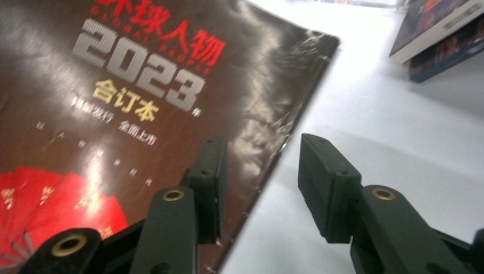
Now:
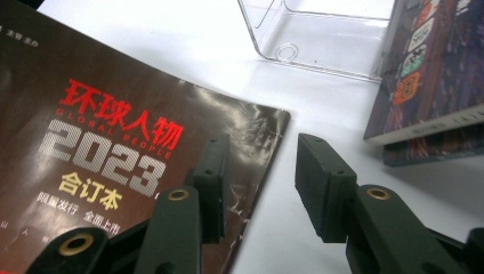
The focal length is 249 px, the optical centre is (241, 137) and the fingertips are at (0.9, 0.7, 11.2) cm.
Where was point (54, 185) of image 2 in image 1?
[88, 91]
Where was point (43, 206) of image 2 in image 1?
[78, 111]
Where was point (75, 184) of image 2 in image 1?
[110, 92]
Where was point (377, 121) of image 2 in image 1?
[405, 36]
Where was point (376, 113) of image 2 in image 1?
[404, 30]
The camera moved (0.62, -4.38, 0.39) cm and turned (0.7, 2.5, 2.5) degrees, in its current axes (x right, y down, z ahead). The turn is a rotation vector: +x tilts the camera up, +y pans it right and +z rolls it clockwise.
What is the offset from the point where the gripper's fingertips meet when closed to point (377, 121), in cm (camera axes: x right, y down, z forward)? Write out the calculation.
Same point in image 1: (405, 36)
Lens distortion: small
Without the rotation = (405, 36) rotated by (-0.7, -2.5, -2.5) degrees = (385, 36)
Disparity in y = 36 - 121 = -85 px
Pixels from centre = 36 - 137 = -101 px
Depth = (focal length * move down - pixels from centre * move ahead) / disparity = (249 * (-4.38) - (-101) * 0.39) / (-85) = (-1090.62 - (-39.39)) / (-85) = -1051.23 / (-85) = 12.4 cm
Right of the camera = (x - centre x) * depth / focal length = (377 - 241) * 12.4 / 249 = 6.8 cm
Down from the camera = (y - centre y) * depth / focal length = (121 - 137) * 12.4 / 249 = -0.8 cm
From the fingertips = (right, down, depth) - fingertips = (6.8, -0.8, 12.4) - (0.9, 0.7, 11.2) = (5.9, -1.5, 1.2) cm
Would the fingertips close on that exact spot? no
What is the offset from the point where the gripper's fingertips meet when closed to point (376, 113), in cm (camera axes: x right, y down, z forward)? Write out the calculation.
Same point in image 1: (404, 30)
Lens distortion: small
Without the rotation = (404, 30) rotated by (-0.7, -2.5, -2.5) degrees = (384, 30)
Disparity in y = 30 - 113 = -83 px
Pixels from centre = 30 - 137 = -107 px
Depth = (focal length * move down - pixels from centre * move ahead) / disparity = (249 * (-4.38) - (-107) * 0.39) / (-83) = (-1090.62 - (-41.73)) / (-83) = -1048.89 / (-83) = 12.6 cm
Right of the camera = (x - centre x) * depth / focal length = (376 - 241) * 12.6 / 249 = 6.8 cm
Down from the camera = (y - centre y) * depth / focal length = (113 - 137) * 12.6 / 249 = -1.2 cm
From the fingertips = (right, down, depth) - fingertips = (6.8, -1.2, 12.6) - (0.9, 0.7, 11.2) = (5.9, -1.9, 1.4) cm
Would the fingertips close on that exact spot? no
